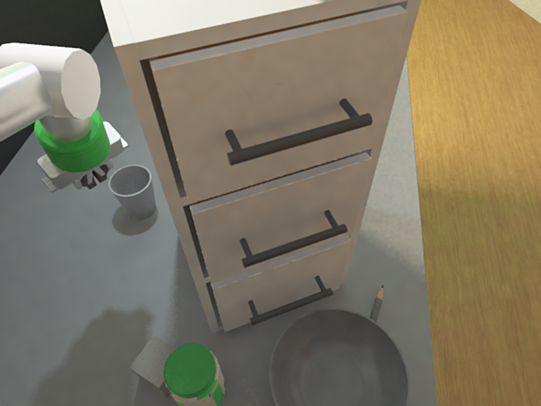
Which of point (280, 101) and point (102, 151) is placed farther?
point (102, 151)

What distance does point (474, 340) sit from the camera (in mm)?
1616

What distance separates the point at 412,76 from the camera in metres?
2.677

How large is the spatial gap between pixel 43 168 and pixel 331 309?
448 millimetres

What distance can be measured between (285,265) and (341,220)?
10.3cm

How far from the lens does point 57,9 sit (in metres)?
1.034

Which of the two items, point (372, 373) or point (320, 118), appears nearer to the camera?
point (320, 118)

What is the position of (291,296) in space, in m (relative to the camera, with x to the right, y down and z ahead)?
(0.033, 0.148, 0.660)

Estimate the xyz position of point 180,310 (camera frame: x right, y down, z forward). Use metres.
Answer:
(-0.153, 0.183, 0.708)

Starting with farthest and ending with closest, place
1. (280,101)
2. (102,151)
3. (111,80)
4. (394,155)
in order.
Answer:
(111,80)
(394,155)
(102,151)
(280,101)

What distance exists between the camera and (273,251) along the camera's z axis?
0.471m

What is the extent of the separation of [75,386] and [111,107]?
2.212 feet

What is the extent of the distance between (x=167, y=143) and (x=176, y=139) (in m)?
0.127

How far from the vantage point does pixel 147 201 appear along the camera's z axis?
792mm

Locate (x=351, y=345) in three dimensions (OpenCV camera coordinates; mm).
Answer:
(129, 225, 654)

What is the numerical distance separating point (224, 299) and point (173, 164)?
22.9 cm

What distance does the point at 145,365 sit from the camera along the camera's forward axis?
599 millimetres

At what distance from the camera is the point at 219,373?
1.850 feet

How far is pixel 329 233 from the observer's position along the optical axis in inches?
19.14

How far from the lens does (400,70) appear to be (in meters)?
0.395

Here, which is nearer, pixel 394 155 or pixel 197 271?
pixel 197 271

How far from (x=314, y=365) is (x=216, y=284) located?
219 millimetres

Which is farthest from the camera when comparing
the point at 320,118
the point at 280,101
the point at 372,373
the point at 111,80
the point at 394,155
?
the point at 111,80
